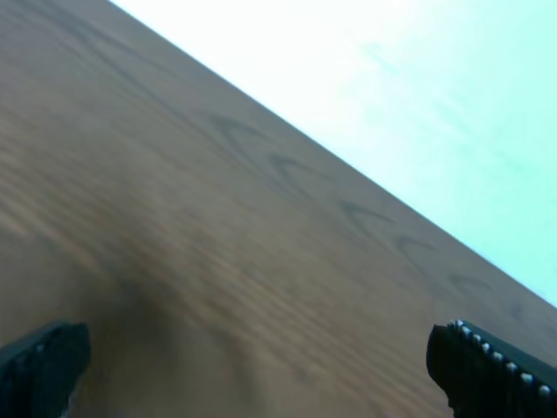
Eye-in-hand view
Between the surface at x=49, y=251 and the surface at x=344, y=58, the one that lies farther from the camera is the surface at x=344, y=58.
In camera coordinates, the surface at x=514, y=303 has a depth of 60.7 cm.
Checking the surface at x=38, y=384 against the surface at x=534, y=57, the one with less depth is the surface at x=38, y=384.
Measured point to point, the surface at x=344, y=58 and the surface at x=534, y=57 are 20.7 cm apart.
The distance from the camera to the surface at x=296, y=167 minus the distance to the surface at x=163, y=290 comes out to 20.1 cm.
